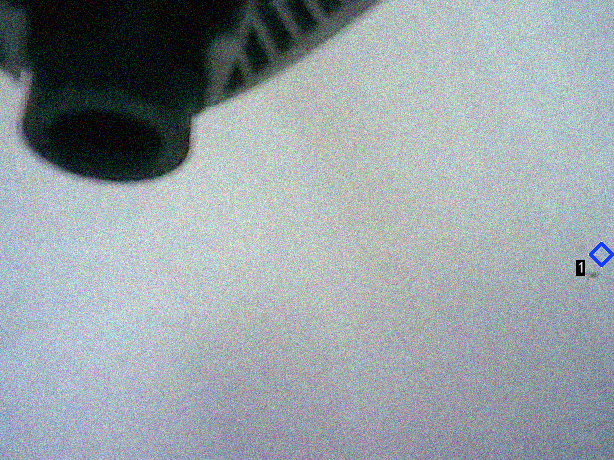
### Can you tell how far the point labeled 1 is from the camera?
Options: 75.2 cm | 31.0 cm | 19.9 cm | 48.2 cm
19.9 cm

